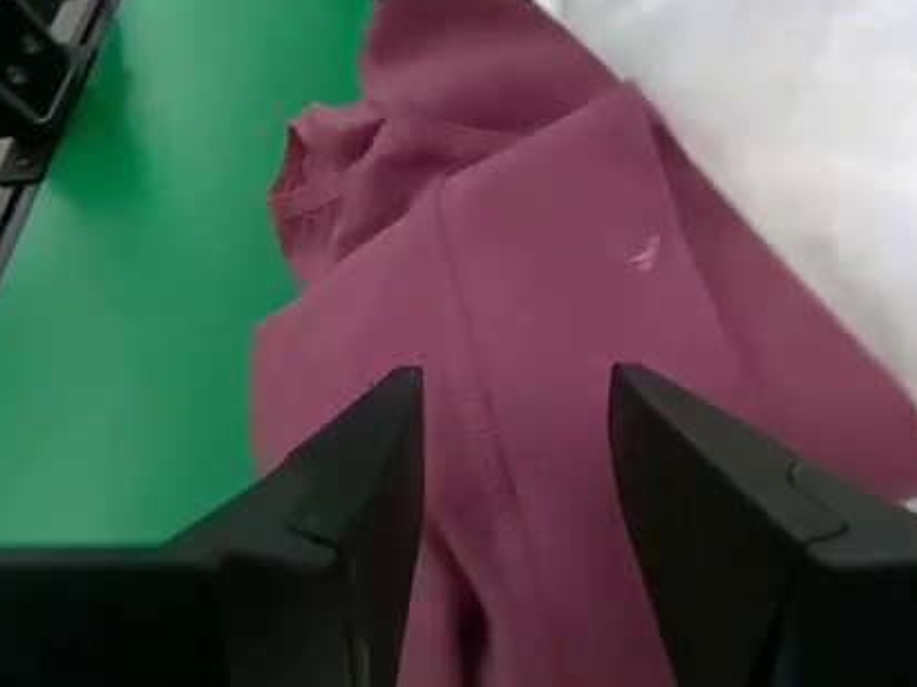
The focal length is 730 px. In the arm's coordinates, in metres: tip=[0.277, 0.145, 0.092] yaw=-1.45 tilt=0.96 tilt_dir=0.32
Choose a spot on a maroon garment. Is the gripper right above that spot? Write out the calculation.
Maroon garment: pixel (517, 245)
Spot straight below the gripper: (536, 465)
Gap right in the image: about -0.001 m
Gap up in the image: about 0.045 m
Image right, in the arm's axes = (cos(yaw), sin(yaw)) = (cos(-1.45), sin(-1.45)) = (0.121, -0.993)
Image up, in the arm's axes = (-sin(yaw), cos(yaw)) = (0.993, 0.121)
Move = gap right * image right + gap up * image up = -0.001 * (0.121, -0.993) + 0.045 * (0.993, 0.121) = (0.045, 0.006) m
Goal = tip + move = (0.277, 0.145) + (0.045, 0.006) = (0.322, 0.151) m
Length of the move = sqrt(0.045^2 + 0.006^2) = 0.045 m
Lined up (within 0.02 m)? 0.045 >= 0.02, so no
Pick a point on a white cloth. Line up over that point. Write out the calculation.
White cloth: pixel (884, 41)
Spot straight below the gripper: (536, 465)
Gap right in the image: about 0.089 m
Gap up in the image: about 0.099 m
Image right, in the arm's axes = (cos(yaw), sin(yaw)) = (cos(-1.45), sin(-1.45)) = (0.121, -0.993)
Image up, in the arm's axes = (-sin(yaw), cos(yaw)) = (0.993, 0.121)
Move = gap right * image right + gap up * image up = 0.089 * (0.121, -0.993) + 0.099 * (0.993, 0.121) = (0.109, -0.076) m
Goal = tip + move = (0.277, 0.145) + (0.109, -0.076) = (0.386, 0.069) m
Length of the move = sqrt(0.109^2 + (-0.076)^2) = 0.133 m
Lined up to begin with (within 0.02 m)? 0.133 >= 0.02, so no
